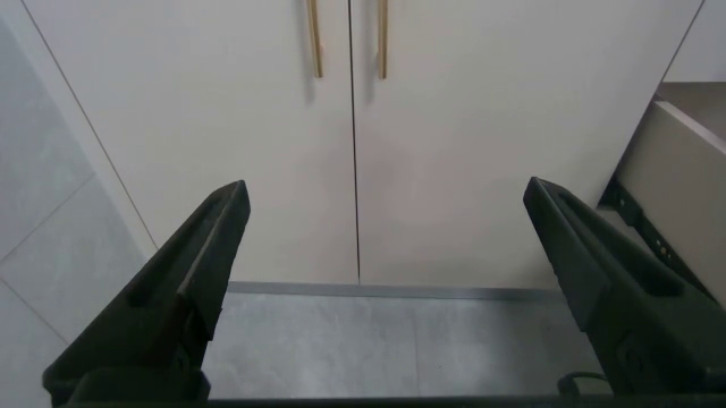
1. What's the distance to the spot at pixel (246, 42) from the camera position? (Unit: cm) Answer in JSON.
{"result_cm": 40.4}
2. The spot at pixel (279, 193) — depth? (Unit: cm) Answer in JSON.
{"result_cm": 54.5}
3. Compared with the spot at pixel (149, 48), is the spot at pixel (127, 178) farther from the camera? Answer in JSON.
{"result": true}
4. does the camera sit more than 170cm from the spot at pixel (280, 315)
Answer in JSON.
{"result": false}
5. Out of the spot at pixel (345, 317) and the spot at pixel (609, 176), which is closer in? Answer in JSON.
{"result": "spot at pixel (609, 176)"}
6. Can you measure the spot at pixel (149, 48) to the spot at pixel (279, 193)? (Unit: cm) Answer in JSON.
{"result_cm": 23.6}
